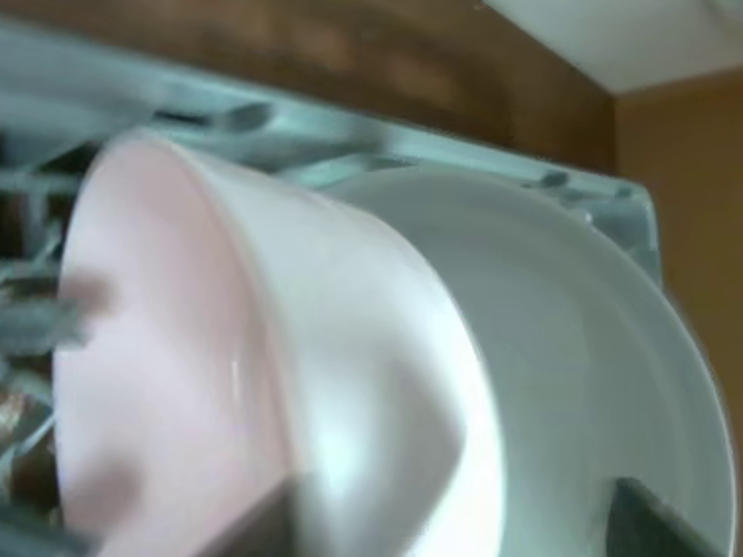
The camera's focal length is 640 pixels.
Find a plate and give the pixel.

593,394

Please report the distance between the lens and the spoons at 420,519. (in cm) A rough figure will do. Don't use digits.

Not found.

